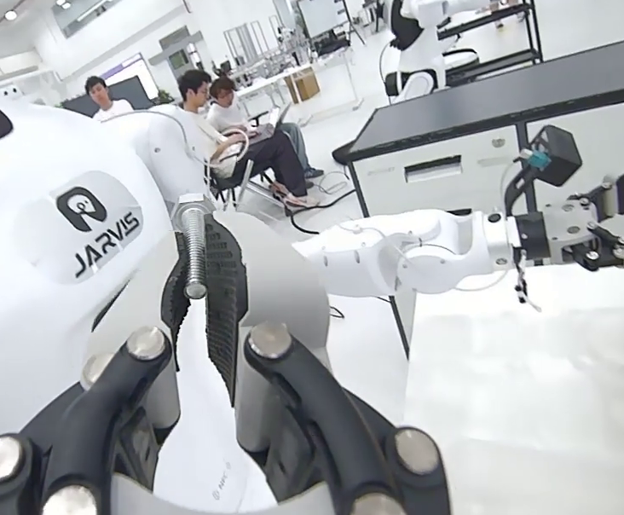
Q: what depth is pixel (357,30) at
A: 4.98 m.
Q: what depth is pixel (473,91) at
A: 1.04 m.
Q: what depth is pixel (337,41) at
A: 5.01 m.
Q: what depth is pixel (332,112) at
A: 4.71 m.
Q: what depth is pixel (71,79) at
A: 5.15 m.
